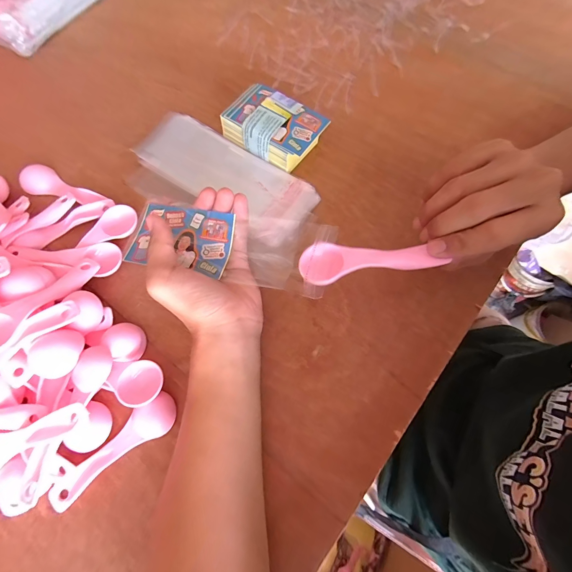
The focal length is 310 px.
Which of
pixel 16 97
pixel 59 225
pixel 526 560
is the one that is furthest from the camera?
pixel 16 97

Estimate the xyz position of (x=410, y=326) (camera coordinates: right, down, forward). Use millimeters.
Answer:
(114, 37, 279)

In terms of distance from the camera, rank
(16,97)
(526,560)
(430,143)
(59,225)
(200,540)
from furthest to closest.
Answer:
(16,97) → (430,143) → (59,225) → (526,560) → (200,540)

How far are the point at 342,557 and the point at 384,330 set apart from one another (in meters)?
0.959

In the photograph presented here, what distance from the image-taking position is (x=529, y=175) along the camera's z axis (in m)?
0.196

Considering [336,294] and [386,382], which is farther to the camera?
[336,294]

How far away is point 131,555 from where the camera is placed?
0.736 feet

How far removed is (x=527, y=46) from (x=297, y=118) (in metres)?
0.366

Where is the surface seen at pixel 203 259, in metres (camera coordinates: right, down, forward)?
(-0.070, -0.022, 0.258)

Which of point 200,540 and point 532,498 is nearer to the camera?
point 200,540

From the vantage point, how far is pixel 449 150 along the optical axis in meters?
0.343

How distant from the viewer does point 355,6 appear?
0.439m

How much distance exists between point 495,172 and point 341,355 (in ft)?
0.581

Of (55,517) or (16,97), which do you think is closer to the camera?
(55,517)

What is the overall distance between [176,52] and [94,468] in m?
0.491

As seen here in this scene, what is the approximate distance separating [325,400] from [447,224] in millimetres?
167

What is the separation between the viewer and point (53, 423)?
0.220 m

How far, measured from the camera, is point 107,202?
0.320 m

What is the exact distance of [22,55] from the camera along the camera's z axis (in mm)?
417

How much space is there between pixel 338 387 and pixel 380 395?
0.037 metres

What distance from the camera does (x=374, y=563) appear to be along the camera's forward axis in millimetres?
885

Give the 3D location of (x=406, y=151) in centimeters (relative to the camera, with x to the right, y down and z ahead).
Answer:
(13.7, -15.2, 34.6)

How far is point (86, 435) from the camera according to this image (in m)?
0.229
